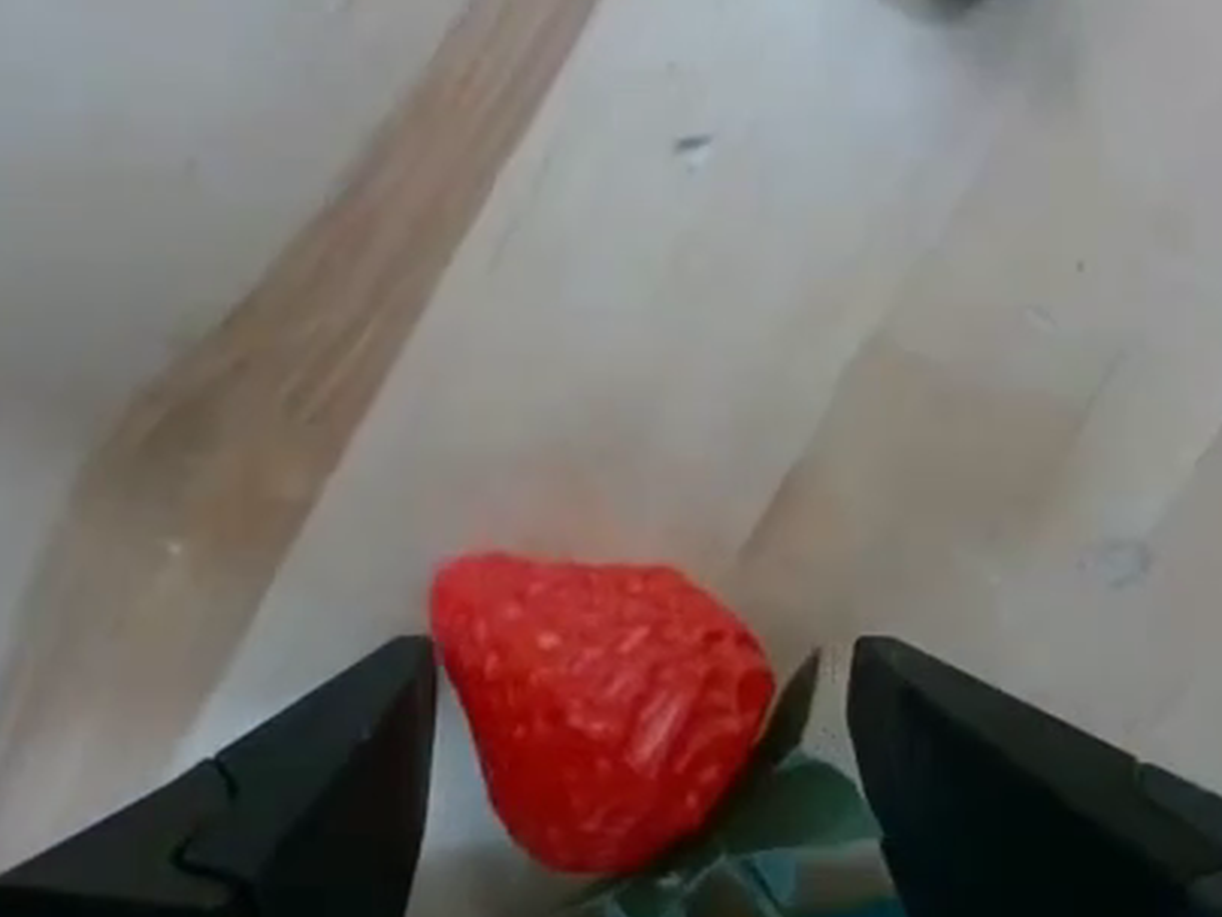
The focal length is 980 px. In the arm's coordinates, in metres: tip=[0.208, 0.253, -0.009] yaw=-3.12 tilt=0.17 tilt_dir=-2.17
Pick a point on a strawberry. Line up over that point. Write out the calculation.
Strawberry: pixel (600, 703)
Where the gripper would land: (663, 687)
Gap right in the image ≈ -0.009 m
Gap up in the image ≈ 0.005 m
Image right, in the arm's axes = (cos(yaw), sin(yaw)) = (cos(-3.12), sin(-3.12)) = (-1.000, -0.022)
Image up, in the arm's axes = (-sin(yaw), cos(yaw)) = (0.022, -1.000)
Move = gap right · image right + gap up · image up = -0.009 · (-1.000, -0.022) + 0.005 · (0.022, -1.000) = (0.009, -0.005) m
New position = tip + move = (0.208, 0.253) + (0.009, -0.005) = (0.217, 0.248) m
Length of the move = √(0.009² + (-0.005)²) = 0.010 m
Lined up already (within 0.02 m)? 0.010 < 0.02, so yes
